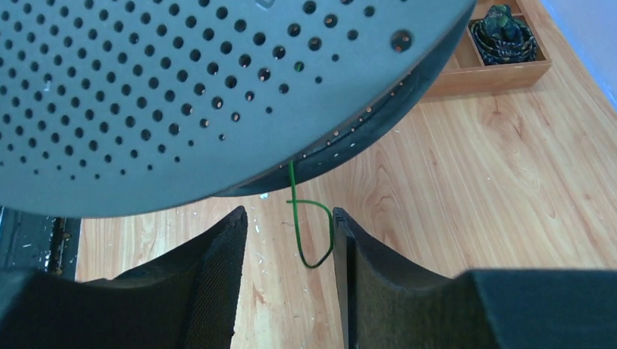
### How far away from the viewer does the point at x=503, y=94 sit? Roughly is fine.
45 cm

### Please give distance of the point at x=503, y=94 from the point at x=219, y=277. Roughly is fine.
49 cm

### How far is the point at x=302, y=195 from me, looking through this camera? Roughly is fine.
40 cm

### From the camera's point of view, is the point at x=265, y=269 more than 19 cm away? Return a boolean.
True

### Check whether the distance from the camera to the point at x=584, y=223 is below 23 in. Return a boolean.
True

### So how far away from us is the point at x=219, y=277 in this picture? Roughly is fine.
8 cm

